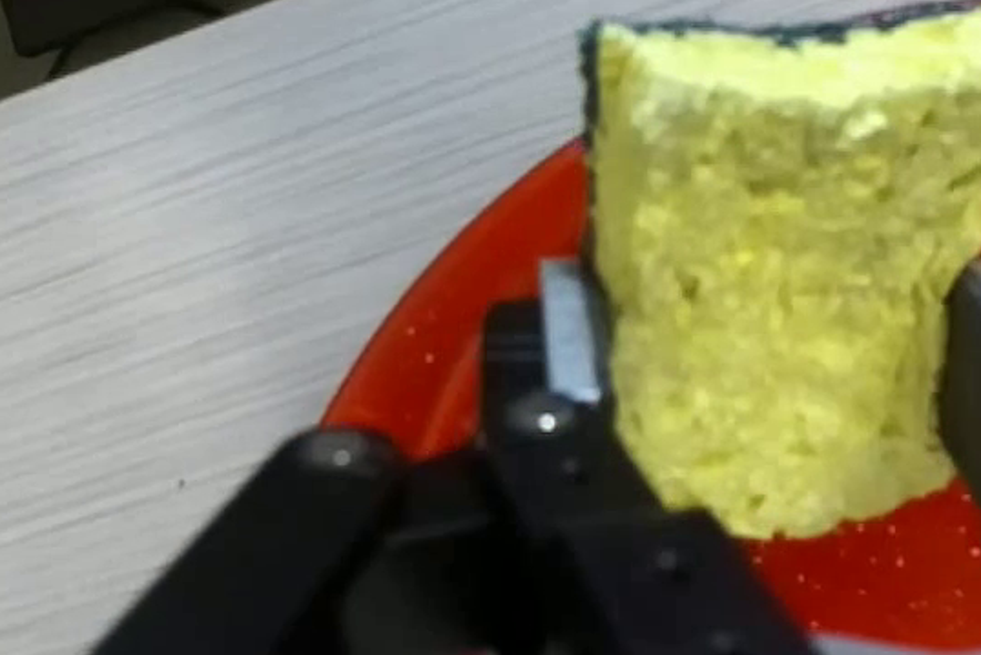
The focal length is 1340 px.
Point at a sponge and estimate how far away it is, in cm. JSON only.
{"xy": [803, 154], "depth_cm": 14.9}
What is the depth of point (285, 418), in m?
0.242
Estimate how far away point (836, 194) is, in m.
0.153
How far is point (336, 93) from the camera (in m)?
0.244
